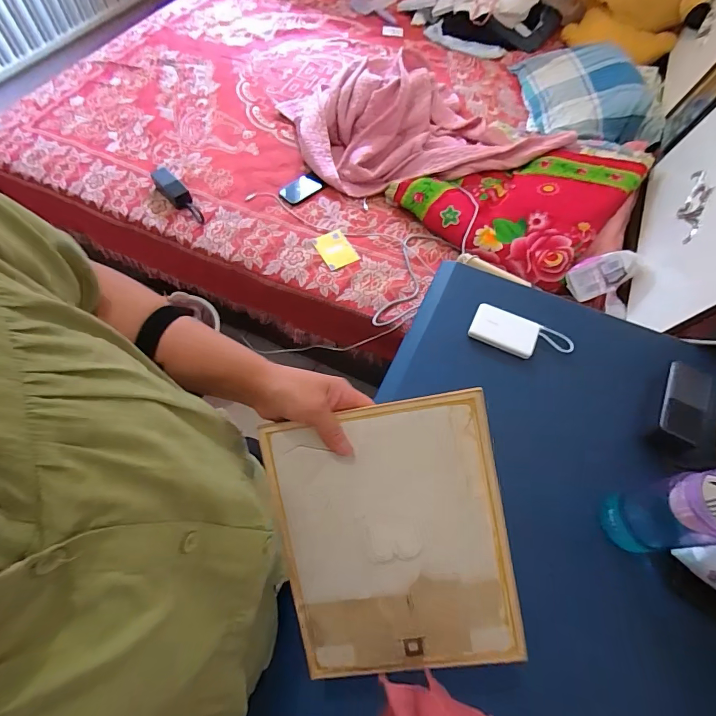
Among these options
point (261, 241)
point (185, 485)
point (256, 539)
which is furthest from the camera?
point (261, 241)

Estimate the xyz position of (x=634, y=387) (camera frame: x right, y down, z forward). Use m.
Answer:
(0.432, 0.045, 0.640)

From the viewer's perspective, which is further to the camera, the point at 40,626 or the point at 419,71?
the point at 419,71

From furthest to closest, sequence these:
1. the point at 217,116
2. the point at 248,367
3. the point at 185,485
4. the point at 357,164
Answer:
the point at 217,116
the point at 357,164
the point at 248,367
the point at 185,485

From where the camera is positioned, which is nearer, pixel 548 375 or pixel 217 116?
pixel 548 375

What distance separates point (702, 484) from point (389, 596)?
35.7cm

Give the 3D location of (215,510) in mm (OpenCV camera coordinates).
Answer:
(-98, 104, 272)

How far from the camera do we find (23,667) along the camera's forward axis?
6.37 inches

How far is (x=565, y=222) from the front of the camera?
112.8cm

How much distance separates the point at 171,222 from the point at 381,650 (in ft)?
4.247

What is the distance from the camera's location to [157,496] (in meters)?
0.223

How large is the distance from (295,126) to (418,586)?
164.0 cm

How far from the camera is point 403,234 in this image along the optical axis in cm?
126.0

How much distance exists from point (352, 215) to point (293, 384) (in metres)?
1.060

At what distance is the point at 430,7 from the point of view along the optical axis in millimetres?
2086

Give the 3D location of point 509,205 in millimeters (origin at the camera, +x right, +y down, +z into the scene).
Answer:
(452, -456, 1213)

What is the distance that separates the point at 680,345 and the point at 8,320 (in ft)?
2.909

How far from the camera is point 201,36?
77.56 inches

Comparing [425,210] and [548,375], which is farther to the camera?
[425,210]

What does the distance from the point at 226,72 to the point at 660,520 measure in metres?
2.206

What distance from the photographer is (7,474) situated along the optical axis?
0.168 metres

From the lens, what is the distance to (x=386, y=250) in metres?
1.212

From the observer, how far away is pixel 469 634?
0.383 metres
